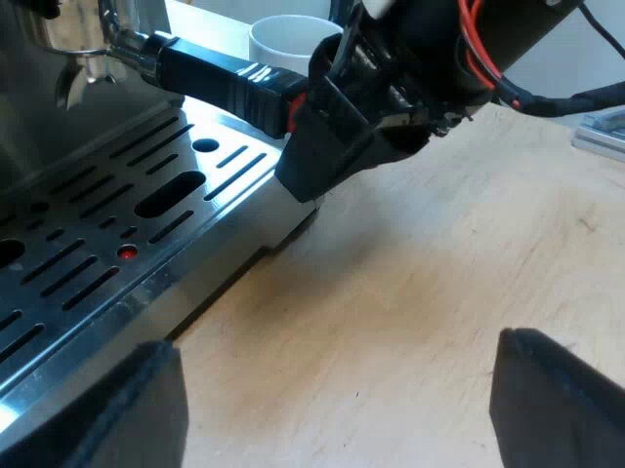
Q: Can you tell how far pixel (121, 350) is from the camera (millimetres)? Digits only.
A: 298
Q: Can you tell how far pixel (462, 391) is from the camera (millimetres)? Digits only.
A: 345
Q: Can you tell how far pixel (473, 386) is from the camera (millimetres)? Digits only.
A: 348
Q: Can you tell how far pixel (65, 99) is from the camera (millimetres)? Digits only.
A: 327
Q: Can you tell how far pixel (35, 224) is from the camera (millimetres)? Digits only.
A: 340
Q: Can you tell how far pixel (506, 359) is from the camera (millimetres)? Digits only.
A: 111
